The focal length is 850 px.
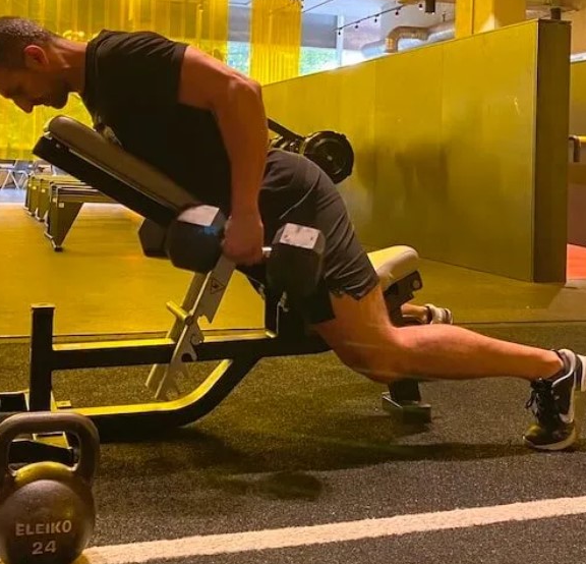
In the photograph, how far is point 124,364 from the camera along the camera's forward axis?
1898 mm

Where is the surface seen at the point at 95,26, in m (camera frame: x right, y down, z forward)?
(-2.74, -3.52, 11.56)

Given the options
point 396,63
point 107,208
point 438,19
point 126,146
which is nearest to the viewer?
point 126,146

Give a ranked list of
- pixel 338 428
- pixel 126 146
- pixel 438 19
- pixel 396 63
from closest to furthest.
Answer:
pixel 126 146 → pixel 338 428 → pixel 396 63 → pixel 438 19

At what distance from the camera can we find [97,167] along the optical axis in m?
1.69

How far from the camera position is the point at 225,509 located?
166cm

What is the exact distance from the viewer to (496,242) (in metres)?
5.62

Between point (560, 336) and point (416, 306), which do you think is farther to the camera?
point (560, 336)

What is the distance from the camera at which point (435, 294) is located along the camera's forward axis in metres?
4.65

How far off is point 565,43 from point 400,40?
974cm

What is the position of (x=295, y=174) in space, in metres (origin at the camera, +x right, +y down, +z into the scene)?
(0.01, -0.24, 1.86)

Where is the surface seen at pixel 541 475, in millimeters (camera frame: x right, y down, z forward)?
(551, 428, 1908)

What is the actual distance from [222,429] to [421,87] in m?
4.87

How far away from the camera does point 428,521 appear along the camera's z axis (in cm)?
163

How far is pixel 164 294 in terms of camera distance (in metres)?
4.36

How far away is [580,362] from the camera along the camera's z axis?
2.02 m

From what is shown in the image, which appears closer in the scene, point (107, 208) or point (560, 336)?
point (560, 336)

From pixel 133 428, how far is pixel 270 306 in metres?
0.43

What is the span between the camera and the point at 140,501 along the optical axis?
5.54 ft

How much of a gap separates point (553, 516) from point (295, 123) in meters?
7.57

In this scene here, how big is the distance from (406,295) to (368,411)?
0.39 metres

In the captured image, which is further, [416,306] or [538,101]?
[538,101]

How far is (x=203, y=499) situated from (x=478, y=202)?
176 inches
